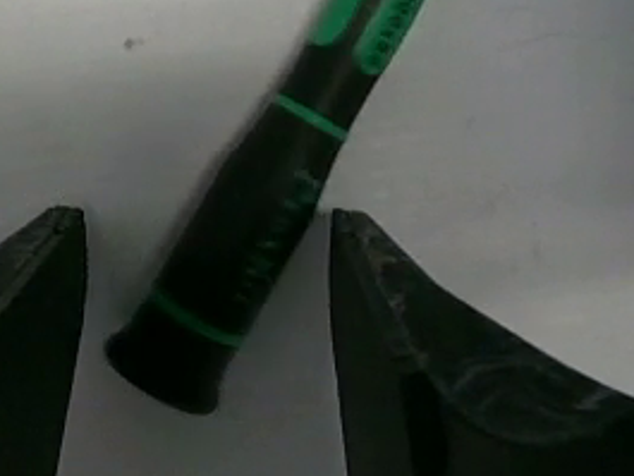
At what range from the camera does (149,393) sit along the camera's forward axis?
0.153 meters

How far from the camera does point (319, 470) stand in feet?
0.553

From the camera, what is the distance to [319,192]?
0.500ft

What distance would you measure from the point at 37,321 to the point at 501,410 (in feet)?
0.211

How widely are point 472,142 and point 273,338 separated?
1.84 inches

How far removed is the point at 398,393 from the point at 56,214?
7.3cm

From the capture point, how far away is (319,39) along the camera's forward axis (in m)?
0.144

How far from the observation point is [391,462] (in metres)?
0.091

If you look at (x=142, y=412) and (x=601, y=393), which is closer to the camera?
(x=601, y=393)

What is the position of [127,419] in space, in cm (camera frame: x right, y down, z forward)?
(-3.2, 3.0, 16.1)

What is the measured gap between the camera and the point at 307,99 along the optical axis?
145 millimetres

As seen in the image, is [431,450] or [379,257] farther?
[379,257]

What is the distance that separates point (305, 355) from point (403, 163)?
0.036 meters

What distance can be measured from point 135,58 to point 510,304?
76 mm

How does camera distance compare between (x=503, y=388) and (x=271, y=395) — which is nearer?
(x=503, y=388)

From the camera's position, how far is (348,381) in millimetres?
128

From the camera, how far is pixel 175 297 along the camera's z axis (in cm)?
14.8

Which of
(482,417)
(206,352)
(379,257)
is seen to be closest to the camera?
(482,417)

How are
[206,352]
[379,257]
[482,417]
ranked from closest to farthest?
[482,417], [379,257], [206,352]

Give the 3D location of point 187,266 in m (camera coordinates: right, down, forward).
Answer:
(-0.020, 0.004, 0.148)

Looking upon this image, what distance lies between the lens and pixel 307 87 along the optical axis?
14.5 cm

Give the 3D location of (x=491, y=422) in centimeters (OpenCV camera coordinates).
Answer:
(1.2, 1.3, 6.9)

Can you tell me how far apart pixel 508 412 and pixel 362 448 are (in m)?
0.042
